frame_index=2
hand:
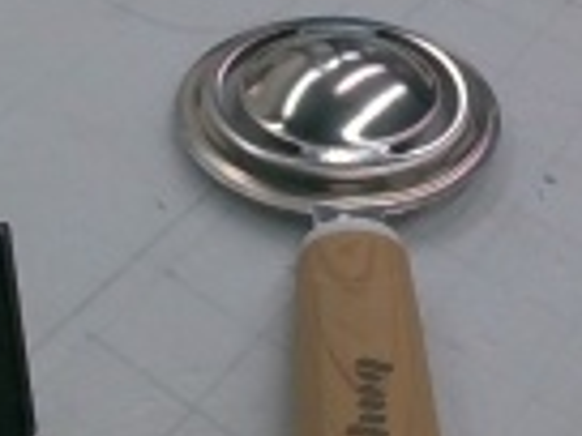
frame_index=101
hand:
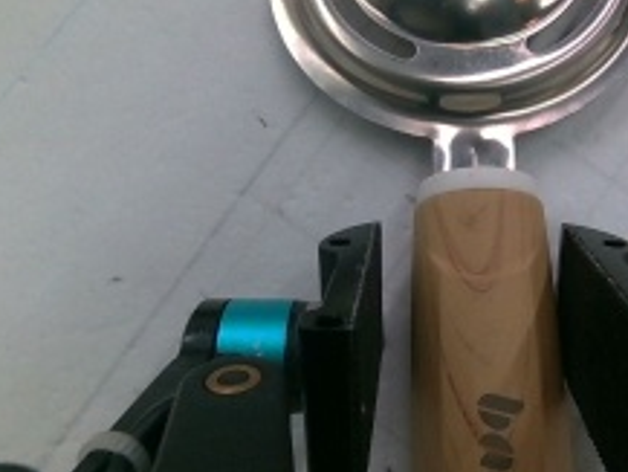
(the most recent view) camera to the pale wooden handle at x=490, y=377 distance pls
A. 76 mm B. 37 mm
A.
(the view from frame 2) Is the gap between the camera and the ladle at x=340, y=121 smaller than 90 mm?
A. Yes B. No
B.
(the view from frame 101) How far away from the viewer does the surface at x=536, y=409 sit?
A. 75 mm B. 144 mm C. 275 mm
A.
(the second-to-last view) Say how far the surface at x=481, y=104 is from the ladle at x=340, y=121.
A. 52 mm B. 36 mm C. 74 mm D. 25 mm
B.
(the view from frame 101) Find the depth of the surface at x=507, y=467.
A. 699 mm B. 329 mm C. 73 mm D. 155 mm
C.
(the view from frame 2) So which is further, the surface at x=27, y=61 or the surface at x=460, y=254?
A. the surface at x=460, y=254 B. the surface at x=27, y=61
B.
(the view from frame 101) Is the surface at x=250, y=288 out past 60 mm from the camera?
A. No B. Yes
B.
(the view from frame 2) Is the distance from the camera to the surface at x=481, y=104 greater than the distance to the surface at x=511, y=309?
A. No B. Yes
B.
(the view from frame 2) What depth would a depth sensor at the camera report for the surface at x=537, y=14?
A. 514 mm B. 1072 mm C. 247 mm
C.
